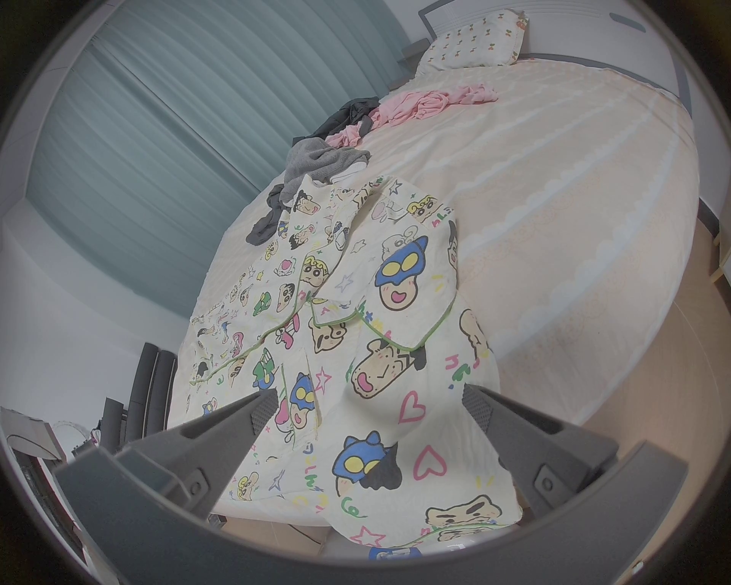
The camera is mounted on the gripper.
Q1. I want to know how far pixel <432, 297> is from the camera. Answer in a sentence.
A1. Pixel <432, 297> sits about 128 millimeters away.

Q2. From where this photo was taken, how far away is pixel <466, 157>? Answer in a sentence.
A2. It's 219 millimeters away.

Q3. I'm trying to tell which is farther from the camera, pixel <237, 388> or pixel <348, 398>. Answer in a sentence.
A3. Pixel <237, 388> is more distant.

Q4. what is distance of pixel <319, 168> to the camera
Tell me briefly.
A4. 384 millimeters.

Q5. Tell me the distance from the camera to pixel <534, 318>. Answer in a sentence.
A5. I'd say 105 millimeters.

